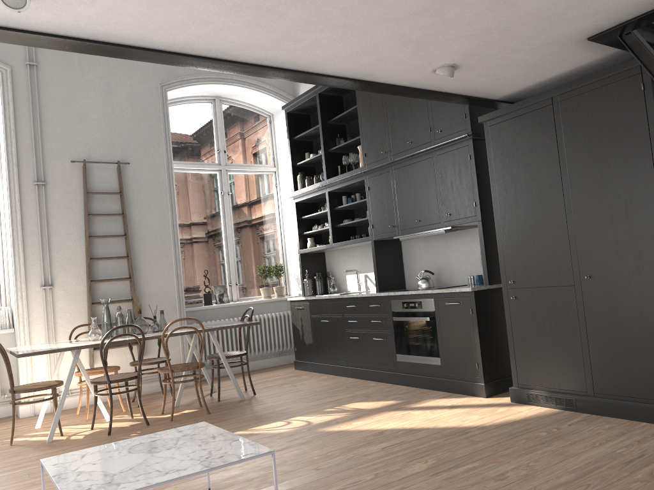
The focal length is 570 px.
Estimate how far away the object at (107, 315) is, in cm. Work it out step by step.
Edges: (102, 298), (103, 336)
True span ~ 37.7 cm
Span in pixels = sqrt((103 - 102)**2 + (336 - 298)**2) = 38 px
Depth = focal length * true span / span in pixels = 570 * 37.7 / 38 = 565.5 cm
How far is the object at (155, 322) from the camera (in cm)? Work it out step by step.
Edges: (149, 304), (153, 332)
True span ~ 28.7 cm
Span in pixels = sqrt((153 - 149)**2 + (332 - 304)**2) = 28 px
Depth = focal length * true span / span in pixels = 570 * 28.7 / 28 = 584.2 cm
